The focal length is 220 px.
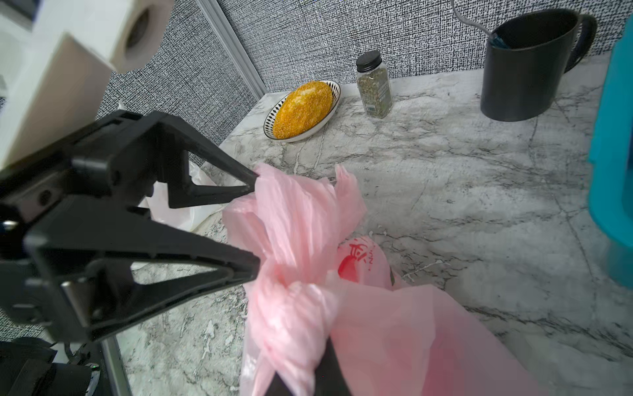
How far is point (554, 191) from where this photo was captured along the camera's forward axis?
0.247 meters

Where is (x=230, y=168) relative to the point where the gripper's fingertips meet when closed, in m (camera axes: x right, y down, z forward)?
(-0.053, -0.065, 0.056)

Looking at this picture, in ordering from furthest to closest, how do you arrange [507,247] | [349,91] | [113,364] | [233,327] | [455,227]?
[349,91] → [113,364] → [233,327] → [455,227] → [507,247]

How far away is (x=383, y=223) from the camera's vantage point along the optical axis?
12.37 inches

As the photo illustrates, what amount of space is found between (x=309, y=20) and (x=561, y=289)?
0.657m

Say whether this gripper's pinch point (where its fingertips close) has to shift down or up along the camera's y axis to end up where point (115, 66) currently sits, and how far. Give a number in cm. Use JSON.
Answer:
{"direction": "up", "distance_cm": 9.4}

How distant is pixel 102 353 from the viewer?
401mm

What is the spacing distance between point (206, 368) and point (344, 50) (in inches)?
26.22

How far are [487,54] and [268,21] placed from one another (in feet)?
1.889

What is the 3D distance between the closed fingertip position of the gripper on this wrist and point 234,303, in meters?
0.294

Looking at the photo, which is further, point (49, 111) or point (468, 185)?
point (468, 185)

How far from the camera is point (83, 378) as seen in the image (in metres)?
0.349

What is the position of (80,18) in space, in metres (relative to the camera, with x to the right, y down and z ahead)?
(-0.075, -0.053, 0.073)

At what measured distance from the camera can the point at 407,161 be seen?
0.363m

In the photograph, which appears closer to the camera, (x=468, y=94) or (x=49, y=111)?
(x=49, y=111)

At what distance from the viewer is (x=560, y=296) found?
7.72 inches

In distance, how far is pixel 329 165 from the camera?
1.449 ft

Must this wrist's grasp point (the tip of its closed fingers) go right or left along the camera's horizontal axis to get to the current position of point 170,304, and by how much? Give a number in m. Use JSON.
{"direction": "left", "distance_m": 0.067}

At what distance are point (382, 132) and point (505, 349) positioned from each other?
0.335 m

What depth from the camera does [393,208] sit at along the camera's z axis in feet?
1.060

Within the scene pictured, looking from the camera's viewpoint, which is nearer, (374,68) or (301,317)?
(301,317)

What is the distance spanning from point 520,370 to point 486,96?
0.314 m

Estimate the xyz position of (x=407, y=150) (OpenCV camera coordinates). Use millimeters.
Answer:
(169, -65, 375)

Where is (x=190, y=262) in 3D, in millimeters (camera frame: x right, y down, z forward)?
(-54, 30, 101)

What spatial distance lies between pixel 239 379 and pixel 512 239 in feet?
1.149

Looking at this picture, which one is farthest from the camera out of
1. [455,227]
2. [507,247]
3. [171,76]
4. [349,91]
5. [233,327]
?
[171,76]

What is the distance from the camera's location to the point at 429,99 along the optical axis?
42.3 cm
